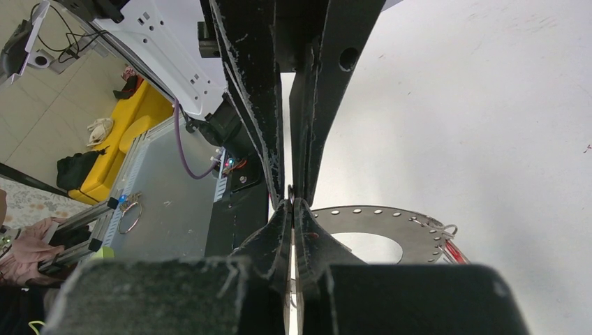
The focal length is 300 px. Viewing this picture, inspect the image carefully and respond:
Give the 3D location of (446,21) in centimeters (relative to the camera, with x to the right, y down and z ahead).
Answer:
(27.3, -27.1, 54.4)

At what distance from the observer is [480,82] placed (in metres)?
0.433

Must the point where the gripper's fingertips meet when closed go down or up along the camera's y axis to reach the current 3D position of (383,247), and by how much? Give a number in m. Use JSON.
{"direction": "down", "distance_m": 0.079}

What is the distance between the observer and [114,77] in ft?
9.975

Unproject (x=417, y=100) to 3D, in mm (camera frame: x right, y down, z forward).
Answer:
(193, -110, 477)

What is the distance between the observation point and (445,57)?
1.633 feet

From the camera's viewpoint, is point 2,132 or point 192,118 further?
point 2,132

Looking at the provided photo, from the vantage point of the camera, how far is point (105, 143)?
8.125 ft

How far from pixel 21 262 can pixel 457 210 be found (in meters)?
1.067

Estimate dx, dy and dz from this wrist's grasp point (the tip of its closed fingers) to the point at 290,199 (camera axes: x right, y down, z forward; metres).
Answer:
(-0.002, -0.003, 0.005)

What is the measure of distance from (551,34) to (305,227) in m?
0.517

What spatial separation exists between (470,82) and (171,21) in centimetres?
44.9

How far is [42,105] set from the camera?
2.354m

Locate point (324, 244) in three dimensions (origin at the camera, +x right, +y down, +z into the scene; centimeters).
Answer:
(0.8, 2.2, 9.0)

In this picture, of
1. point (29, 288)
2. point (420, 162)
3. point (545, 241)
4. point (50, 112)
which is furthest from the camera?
point (50, 112)

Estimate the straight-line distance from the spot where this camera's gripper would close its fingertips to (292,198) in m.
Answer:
0.009

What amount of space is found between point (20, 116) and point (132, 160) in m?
1.997

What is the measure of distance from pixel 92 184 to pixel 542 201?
2.560 m

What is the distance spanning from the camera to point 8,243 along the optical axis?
823 mm

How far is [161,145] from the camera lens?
0.893 m

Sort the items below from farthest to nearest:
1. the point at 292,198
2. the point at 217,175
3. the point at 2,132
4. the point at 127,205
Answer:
the point at 2,132 → the point at 127,205 → the point at 217,175 → the point at 292,198

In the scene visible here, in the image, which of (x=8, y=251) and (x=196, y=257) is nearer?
(x=196, y=257)

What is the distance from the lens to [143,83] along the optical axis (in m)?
2.822

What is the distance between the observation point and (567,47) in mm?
394

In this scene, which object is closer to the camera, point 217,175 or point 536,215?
point 536,215

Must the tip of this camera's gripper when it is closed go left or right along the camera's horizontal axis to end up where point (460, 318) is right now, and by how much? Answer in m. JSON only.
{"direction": "right", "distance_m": 0.018}

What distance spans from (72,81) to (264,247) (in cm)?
330.9
